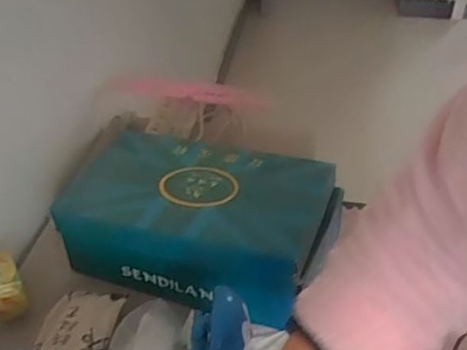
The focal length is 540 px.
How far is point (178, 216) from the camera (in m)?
0.687
